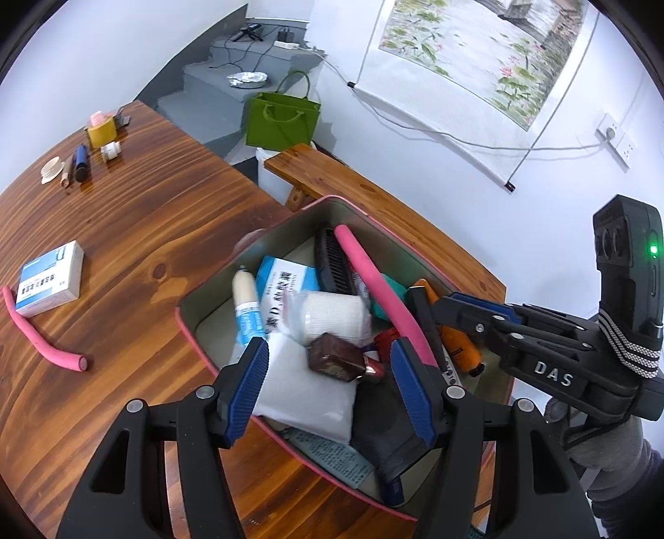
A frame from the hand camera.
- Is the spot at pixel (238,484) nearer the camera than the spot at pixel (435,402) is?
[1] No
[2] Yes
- 1
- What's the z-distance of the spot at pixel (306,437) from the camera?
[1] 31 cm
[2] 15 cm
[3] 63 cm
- 2
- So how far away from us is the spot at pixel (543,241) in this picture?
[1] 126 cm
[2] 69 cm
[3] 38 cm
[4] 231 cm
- 2
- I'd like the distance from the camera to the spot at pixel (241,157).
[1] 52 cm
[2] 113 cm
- 2
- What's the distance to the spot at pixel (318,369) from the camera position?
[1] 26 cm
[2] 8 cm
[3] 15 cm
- 3
